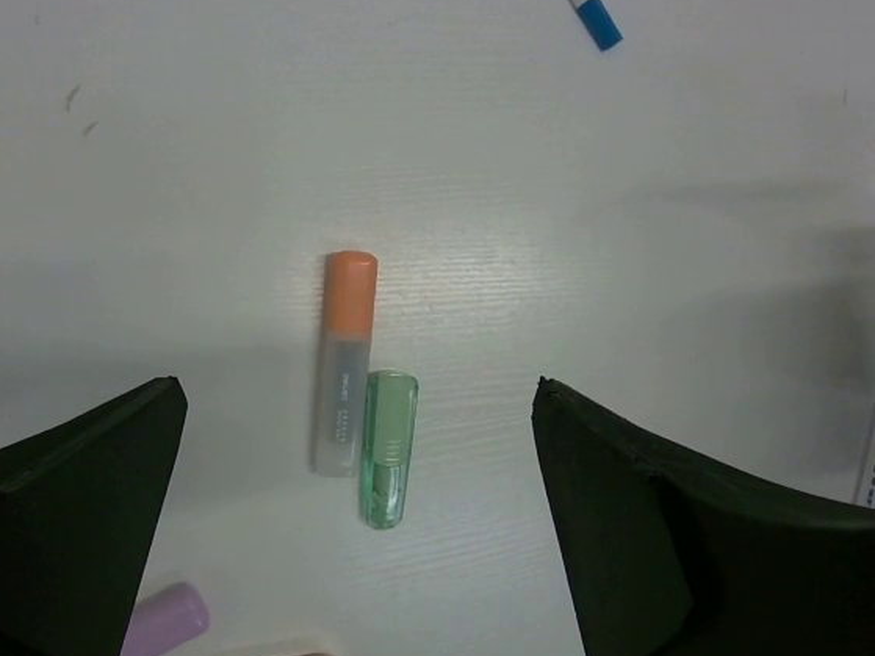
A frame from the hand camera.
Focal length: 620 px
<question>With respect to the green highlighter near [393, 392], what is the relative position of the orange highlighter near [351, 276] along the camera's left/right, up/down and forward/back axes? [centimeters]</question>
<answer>2.2 cm left, 6.0 cm up and 1.2 cm back.</answer>
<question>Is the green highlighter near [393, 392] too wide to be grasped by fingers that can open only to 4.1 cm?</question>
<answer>No.</answer>
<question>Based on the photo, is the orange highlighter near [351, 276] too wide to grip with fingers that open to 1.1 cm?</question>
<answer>Yes.</answer>
